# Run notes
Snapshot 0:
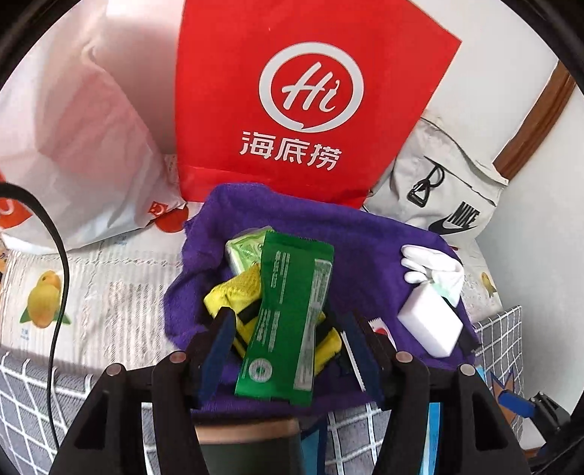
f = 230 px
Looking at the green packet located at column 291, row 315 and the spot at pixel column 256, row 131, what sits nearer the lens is the green packet located at column 291, row 315.
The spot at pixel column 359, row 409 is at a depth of 17 cm.
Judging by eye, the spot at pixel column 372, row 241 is 29 cm from the camera.
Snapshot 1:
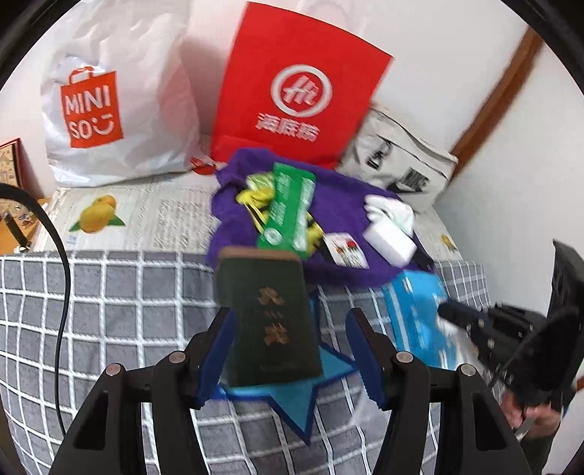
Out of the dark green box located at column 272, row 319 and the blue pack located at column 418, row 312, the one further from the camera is the blue pack.
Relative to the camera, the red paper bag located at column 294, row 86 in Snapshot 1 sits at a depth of 28 cm.
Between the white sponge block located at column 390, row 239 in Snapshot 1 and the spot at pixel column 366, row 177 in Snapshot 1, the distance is 16 cm.
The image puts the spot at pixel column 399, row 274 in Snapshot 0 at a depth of 28 cm.
